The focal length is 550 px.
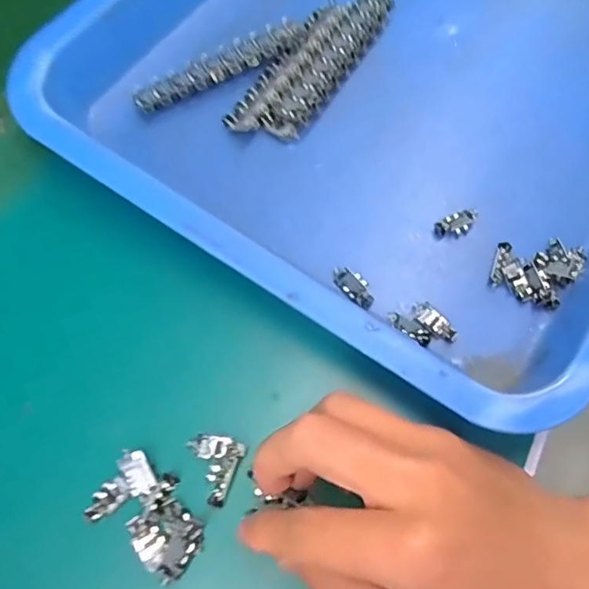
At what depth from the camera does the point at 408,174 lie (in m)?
0.314

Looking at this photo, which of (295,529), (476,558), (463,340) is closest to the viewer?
(476,558)

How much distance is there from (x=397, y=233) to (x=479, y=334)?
71 mm

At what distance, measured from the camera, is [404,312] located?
28.5 centimetres

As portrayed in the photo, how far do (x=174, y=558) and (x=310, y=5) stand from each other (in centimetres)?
32.6

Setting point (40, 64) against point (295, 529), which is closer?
point (295, 529)

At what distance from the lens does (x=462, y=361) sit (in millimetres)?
278

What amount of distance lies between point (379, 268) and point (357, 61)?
0.136 metres

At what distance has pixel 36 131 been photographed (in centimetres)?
29.8

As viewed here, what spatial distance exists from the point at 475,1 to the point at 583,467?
36.01 inches

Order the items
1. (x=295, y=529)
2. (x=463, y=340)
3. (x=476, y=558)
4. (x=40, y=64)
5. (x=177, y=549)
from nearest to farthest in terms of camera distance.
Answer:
(x=476, y=558) → (x=295, y=529) → (x=177, y=549) → (x=463, y=340) → (x=40, y=64)

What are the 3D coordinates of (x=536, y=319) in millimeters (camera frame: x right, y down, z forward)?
(132, 13, 281)

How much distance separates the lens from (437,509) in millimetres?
195

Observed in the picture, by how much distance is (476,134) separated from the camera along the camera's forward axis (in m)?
0.325

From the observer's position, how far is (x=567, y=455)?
97.8 cm

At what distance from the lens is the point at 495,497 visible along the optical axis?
20.6cm

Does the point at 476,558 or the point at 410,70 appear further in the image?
the point at 410,70

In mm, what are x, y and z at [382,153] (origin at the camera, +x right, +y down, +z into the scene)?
(54, -84, 319)

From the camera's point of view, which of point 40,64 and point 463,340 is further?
point 40,64

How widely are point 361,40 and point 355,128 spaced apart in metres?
0.058

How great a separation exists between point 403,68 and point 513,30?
8.6cm

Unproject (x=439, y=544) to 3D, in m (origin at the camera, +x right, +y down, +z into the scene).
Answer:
(0.051, 0.085, 0.186)

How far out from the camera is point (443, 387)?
0.239 metres
